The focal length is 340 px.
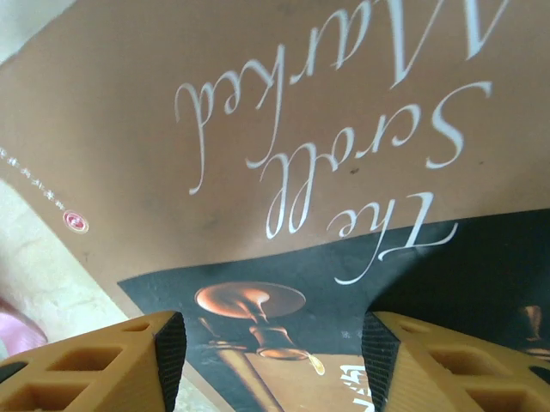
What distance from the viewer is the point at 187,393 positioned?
0.649ft

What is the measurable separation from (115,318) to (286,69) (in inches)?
6.66

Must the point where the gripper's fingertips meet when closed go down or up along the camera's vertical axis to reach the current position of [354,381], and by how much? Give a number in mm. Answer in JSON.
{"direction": "down", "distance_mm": 27}

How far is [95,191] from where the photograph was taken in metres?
0.12

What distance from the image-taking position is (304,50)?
0.07 m

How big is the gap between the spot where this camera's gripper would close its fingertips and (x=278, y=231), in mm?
26

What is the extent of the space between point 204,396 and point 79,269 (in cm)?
9.7

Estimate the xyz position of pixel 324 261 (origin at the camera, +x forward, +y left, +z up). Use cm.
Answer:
(9.3, -1.4, -1.6)

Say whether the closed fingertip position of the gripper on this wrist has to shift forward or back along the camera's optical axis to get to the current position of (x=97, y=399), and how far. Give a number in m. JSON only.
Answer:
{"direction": "back", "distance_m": 0.040}

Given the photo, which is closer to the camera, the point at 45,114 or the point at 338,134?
the point at 338,134

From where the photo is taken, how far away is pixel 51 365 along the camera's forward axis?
0.06 m

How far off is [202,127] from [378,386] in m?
0.08

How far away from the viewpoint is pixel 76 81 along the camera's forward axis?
9.8 cm

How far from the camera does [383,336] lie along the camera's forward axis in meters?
0.08

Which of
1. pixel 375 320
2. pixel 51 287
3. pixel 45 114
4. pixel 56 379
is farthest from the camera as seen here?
pixel 51 287

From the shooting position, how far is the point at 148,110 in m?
0.09

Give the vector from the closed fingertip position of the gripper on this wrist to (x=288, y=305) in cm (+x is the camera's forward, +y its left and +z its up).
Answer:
(1.5, -0.4, 0.1)

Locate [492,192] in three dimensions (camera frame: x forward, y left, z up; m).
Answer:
(0.066, -0.043, 0.002)

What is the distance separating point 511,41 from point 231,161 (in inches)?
2.47

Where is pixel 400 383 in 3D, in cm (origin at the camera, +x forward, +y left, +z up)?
(7.0, -2.6, -3.7)

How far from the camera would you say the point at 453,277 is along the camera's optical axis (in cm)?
7.9

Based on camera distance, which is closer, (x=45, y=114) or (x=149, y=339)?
(x=149, y=339)

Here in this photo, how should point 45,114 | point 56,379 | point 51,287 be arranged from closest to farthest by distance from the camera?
point 56,379 < point 45,114 < point 51,287

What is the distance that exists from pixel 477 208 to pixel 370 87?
33mm

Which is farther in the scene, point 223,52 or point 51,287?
point 51,287

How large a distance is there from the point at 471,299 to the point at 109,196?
118 millimetres

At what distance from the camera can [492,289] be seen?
0.251ft
